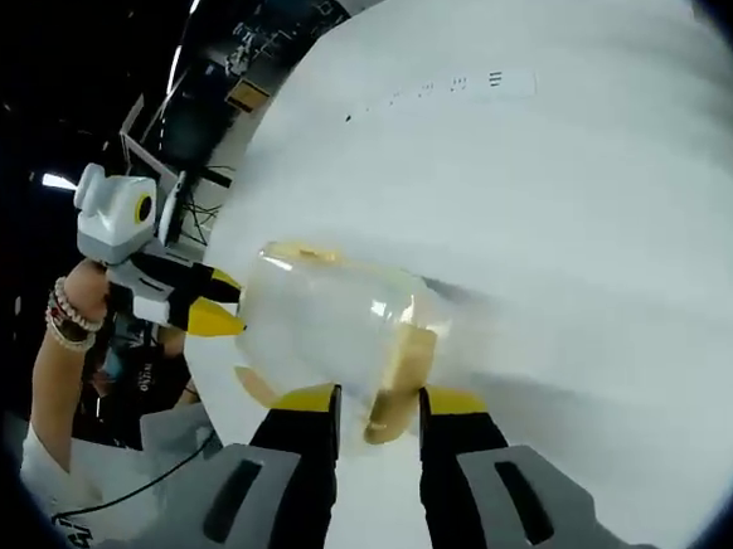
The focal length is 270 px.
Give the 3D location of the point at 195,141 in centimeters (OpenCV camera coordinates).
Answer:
(-364.2, -279.3, 427.2)

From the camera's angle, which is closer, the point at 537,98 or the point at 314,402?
the point at 314,402

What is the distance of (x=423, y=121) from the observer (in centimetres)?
24.2

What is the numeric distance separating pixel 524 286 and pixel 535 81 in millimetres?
201

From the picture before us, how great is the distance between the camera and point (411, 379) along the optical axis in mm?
117

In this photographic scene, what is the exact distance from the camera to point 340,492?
0.630ft

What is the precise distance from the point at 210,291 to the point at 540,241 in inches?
11.07

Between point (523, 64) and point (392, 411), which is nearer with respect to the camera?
point (392, 411)

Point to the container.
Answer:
(326, 322)

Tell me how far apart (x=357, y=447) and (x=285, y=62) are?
228.80 inches

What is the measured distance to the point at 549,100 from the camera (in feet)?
0.501

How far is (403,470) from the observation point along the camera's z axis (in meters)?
0.165

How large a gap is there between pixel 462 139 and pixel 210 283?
27.1 cm

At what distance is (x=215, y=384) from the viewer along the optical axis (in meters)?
0.420

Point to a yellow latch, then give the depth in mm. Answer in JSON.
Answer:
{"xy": [394, 382], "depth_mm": 113}

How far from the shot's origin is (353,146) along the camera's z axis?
310 millimetres

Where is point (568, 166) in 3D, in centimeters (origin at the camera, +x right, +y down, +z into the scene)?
(14.6, -7.8, 14.0)

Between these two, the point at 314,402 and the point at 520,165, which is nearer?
the point at 314,402

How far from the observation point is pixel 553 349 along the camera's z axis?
0.127m
